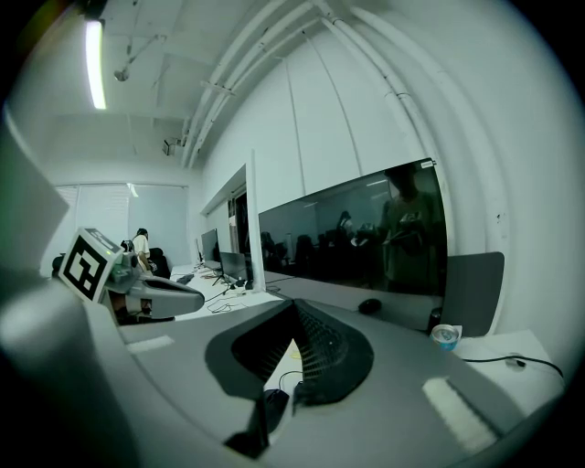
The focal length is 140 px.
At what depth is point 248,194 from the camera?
1043 millimetres

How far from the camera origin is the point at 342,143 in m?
0.532

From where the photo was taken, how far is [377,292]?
267 mm

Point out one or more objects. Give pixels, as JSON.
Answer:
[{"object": "mouse", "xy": [274, 400]}]

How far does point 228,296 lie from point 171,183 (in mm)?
2914

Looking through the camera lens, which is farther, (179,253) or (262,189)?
(179,253)

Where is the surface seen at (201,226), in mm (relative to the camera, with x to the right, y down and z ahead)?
(-1987, -109, 2625)

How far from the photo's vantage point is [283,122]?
0.771 meters

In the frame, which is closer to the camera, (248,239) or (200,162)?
(248,239)

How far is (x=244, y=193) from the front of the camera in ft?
5.009

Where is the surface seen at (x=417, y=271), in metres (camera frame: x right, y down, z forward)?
(0.237, 0.079, 0.210)

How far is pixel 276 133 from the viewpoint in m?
0.827

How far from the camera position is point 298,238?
436 millimetres

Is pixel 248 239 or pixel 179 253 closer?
pixel 248 239

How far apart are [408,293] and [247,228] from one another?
5.711 ft

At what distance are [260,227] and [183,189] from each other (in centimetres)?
296.7

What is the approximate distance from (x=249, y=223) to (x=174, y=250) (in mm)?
2461

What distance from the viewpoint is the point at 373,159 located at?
45.2 centimetres
